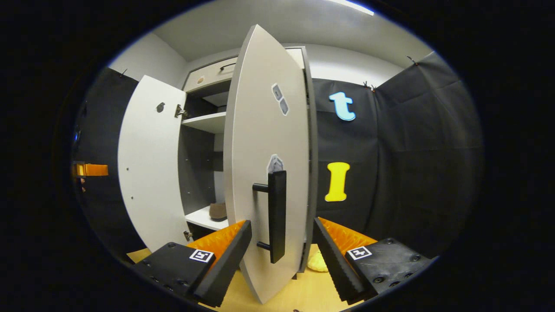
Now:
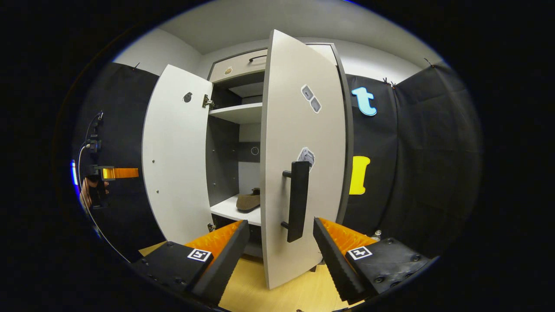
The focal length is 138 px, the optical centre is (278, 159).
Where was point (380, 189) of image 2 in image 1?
[362, 194]
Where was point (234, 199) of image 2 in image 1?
[207, 208]
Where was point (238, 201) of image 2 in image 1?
[211, 210]
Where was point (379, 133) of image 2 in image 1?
[358, 137]
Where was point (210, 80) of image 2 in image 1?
[184, 90]
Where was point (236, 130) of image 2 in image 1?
[211, 140]
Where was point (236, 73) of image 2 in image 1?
[207, 82]
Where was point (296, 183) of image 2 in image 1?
moved
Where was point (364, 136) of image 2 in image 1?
[341, 141]
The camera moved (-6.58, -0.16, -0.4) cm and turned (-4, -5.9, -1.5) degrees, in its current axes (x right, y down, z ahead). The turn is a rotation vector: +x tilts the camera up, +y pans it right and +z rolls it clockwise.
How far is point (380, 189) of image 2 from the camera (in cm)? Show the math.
Same point in image 1: (362, 194)
Lens distortion: too large to triangulate
Depth ≈ 80.6 cm
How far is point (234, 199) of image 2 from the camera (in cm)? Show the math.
Same point in image 1: (207, 208)
Lens distortion: too large to triangulate
Depth ≈ 65.2 cm
